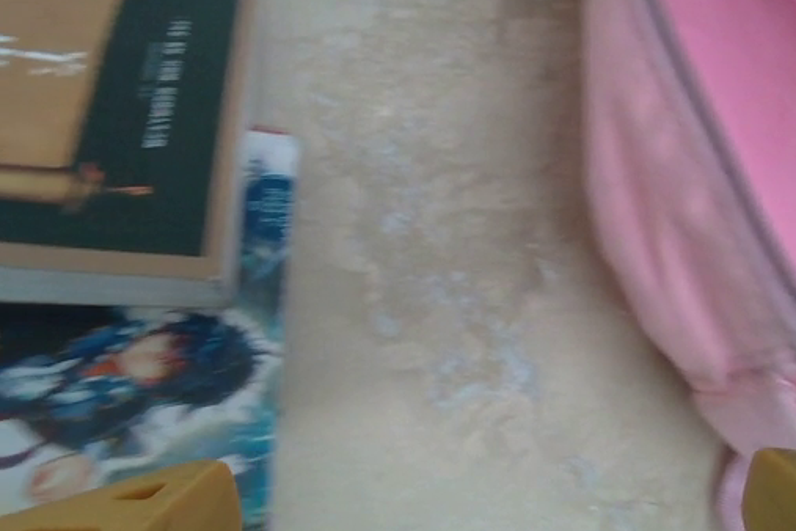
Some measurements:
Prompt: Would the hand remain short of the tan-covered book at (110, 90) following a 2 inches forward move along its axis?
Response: yes

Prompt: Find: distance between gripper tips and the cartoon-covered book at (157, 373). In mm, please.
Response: 114 millimeters

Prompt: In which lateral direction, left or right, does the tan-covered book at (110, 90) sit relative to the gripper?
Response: left

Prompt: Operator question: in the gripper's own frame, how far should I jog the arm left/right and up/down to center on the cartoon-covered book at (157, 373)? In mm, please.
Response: left by 90 millimeters and down by 27 millimeters

